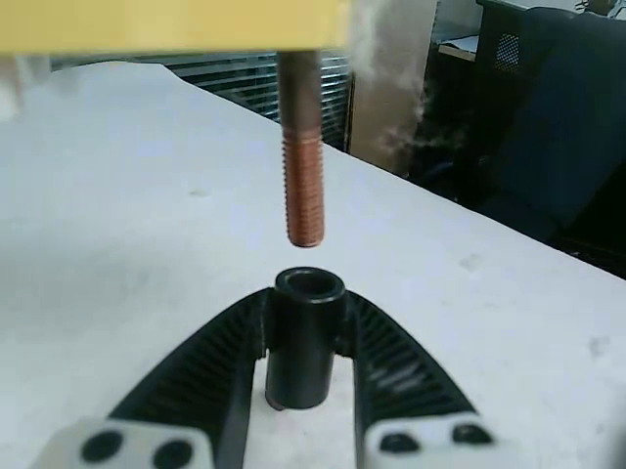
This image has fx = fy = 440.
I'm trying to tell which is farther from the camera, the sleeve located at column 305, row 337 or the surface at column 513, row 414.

the surface at column 513, row 414

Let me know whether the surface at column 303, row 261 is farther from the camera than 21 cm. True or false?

true

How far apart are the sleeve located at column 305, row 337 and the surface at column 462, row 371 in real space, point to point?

19.1 cm

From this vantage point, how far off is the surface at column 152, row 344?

26.1 cm

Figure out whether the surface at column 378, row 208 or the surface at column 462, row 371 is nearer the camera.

the surface at column 462, row 371

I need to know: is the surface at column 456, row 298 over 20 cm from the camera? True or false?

true

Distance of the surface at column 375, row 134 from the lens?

110.3 cm

